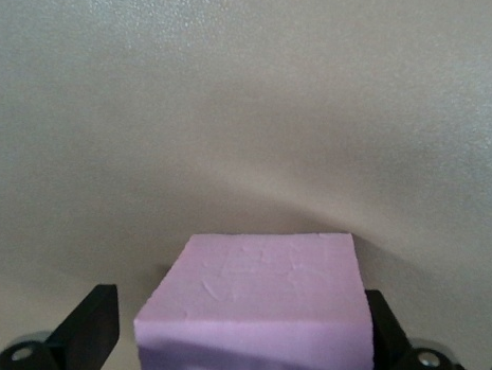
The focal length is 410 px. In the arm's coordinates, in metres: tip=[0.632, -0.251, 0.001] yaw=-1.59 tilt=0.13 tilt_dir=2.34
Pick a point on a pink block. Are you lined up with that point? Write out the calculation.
Pink block: at (257, 318)
Going straight down, the gripper lands at: (241, 299)
Error right in the image: about 0.014 m
Error up in the image: about 0.030 m (measured in the arm's xy plane; from this camera angle, the point appears below the landing spot)
Image right, in the arm's axes = (cos(yaw), sin(yaw)) = (cos(-1.59), sin(-1.59)) = (-0.019, -1.000)
Image up, in the arm's axes = (-sin(yaw), cos(yaw)) = (1.000, -0.019)
Move = error right * image right + error up * image up = 0.014 * (-0.019, -1.000) + 0.030 * (1.000, -0.019) = (0.030, -0.015) m
Target = tip + move = (0.632, -0.251) + (0.030, -0.015) = (0.662, -0.266) m
Distance to move = sqrt(0.030^2 + (-0.015)^2) = 0.034 m
Lined up (within 0.02 m)? 0.034 >= 0.02, so no
